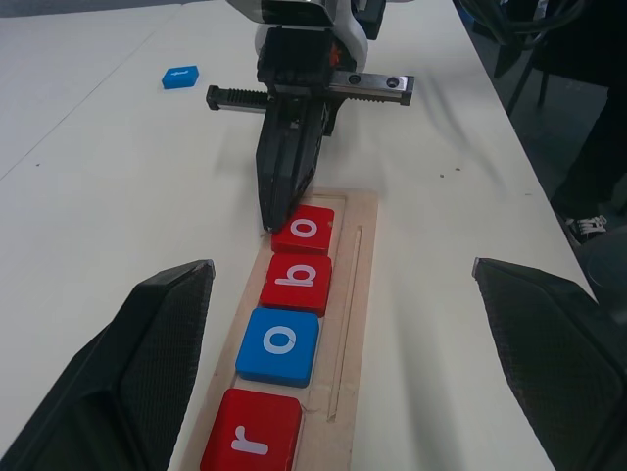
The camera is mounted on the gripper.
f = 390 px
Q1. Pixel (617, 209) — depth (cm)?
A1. Depth: 98.1 cm.

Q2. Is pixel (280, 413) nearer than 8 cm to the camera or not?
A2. Nope.

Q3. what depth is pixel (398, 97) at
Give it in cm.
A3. About 19.4 cm.

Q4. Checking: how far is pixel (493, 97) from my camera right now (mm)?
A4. Maybe 314 mm.

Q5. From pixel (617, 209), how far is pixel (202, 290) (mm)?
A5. I'd say 1206 mm.

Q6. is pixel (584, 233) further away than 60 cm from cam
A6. Yep.

